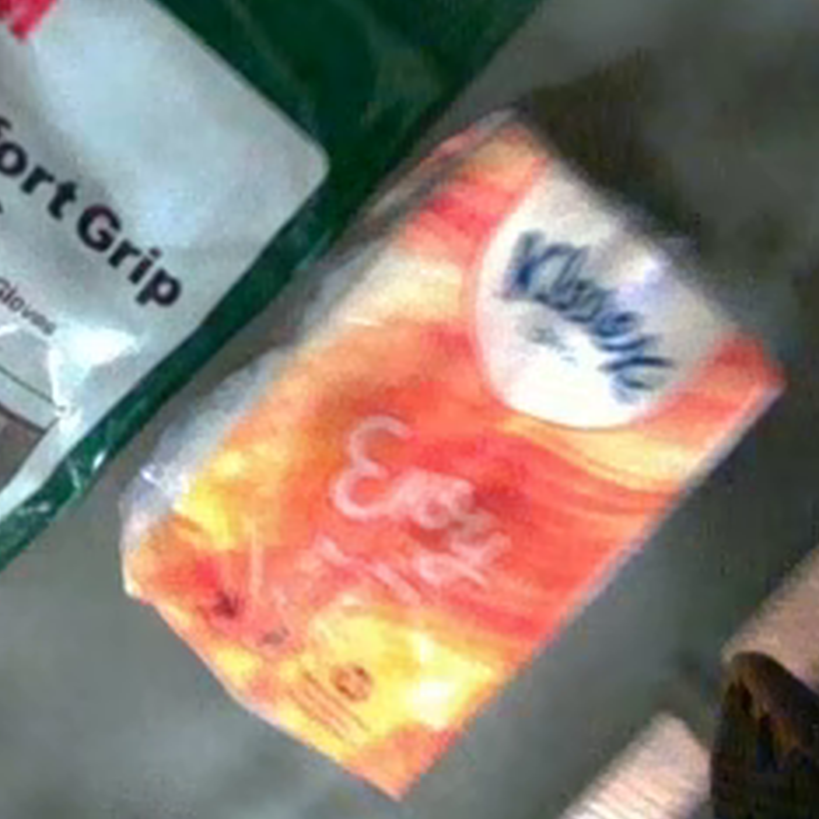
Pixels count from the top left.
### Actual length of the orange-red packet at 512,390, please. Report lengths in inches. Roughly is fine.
3 inches

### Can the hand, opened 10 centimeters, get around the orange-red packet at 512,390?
Yes

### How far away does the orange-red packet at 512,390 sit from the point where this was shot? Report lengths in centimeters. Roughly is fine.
13 centimeters

